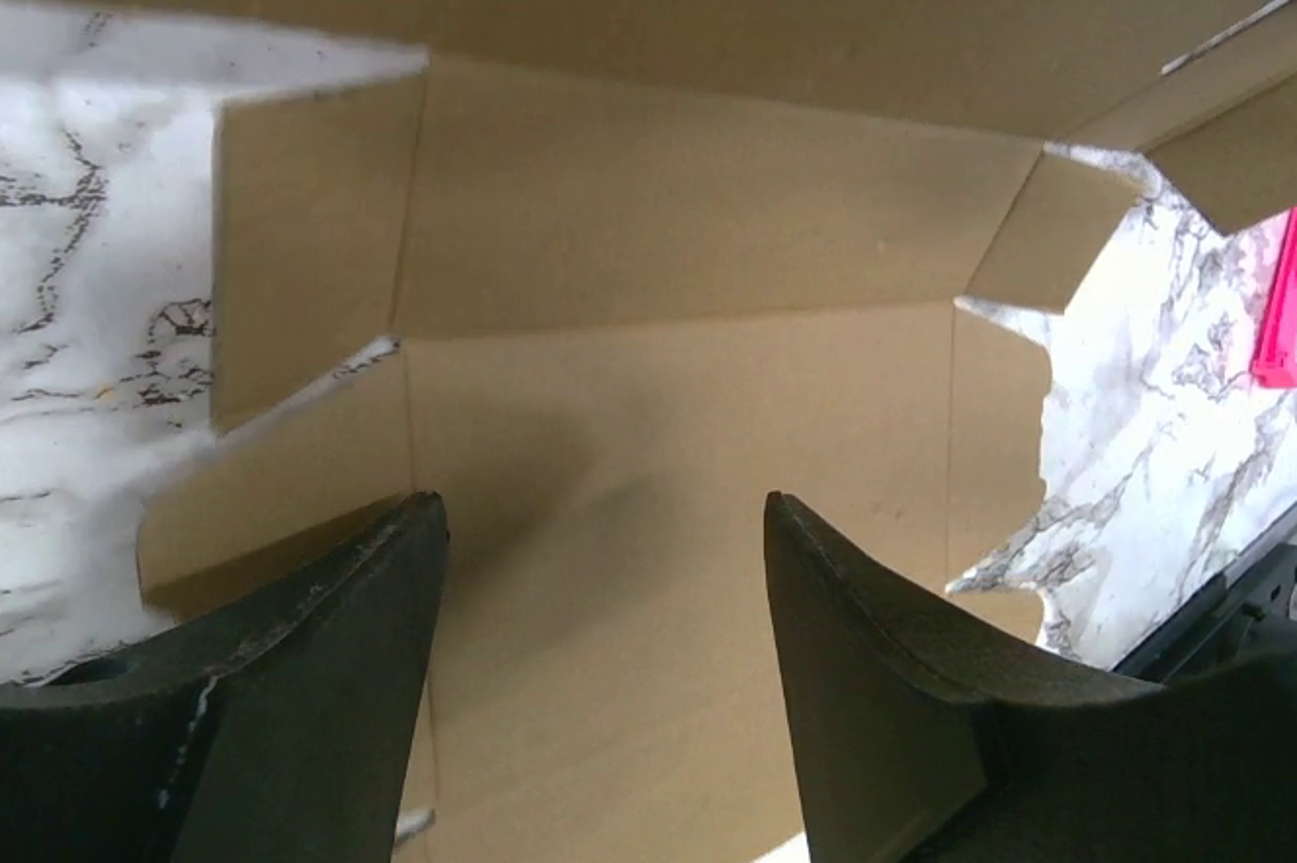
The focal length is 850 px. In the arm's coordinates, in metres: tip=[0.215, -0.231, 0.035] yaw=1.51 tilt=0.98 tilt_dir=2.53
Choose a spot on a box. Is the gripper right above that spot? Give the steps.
Box: at (661, 217)
Where the gripper would land: (545, 495)
Gap right in the picture ≈ 0.021 m
Gap up in the picture ≈ 0.053 m
Picture right, in the arm's axes = (cos(yaw), sin(yaw)) = (cos(1.51), sin(1.51)) = (0.061, 0.998)
Picture up, in the arm's axes = (-sin(yaw), cos(yaw)) = (-0.998, 0.061)
Move = gap right × picture right + gap up × picture up = 0.021 × (0.061, 0.998) + 0.053 × (-0.998, 0.061) = (-0.052, 0.024) m
Goal = tip + move = (0.215, -0.231) + (-0.052, 0.024) = (0.163, -0.207) m
Distance to move = √((-0.052)² + 0.024²) = 0.057 m
Lined up (within 0.02 m)? 0.057 ≥ 0.02, so no
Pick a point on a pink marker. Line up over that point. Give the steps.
Pink marker: at (1270, 373)
Where the gripper would land: (545, 495)
Gap right in the picture ≈ 0.418 m
Gap up in the picture ≈ 0.011 m
Picture right, in the arm's axes = (cos(yaw), sin(yaw)) = (cos(1.51), sin(1.51)) = (0.061, 0.998)
Picture up, in the arm's axes = (-sin(yaw), cos(yaw)) = (-0.998, 0.061)
Move = gap right × picture right + gap up × picture up = 0.418 × (0.061, 0.998) + 0.011 × (-0.998, 0.061) = (0.015, 0.418) m
Goal = tip + move = (0.215, -0.231) + (0.015, 0.418) = (0.230, 0.187) m
Distance to move = √(0.015² + 0.418²) = 0.418 m
Already lined up (within 0.02 m)? 0.418 ≥ 0.02, so no
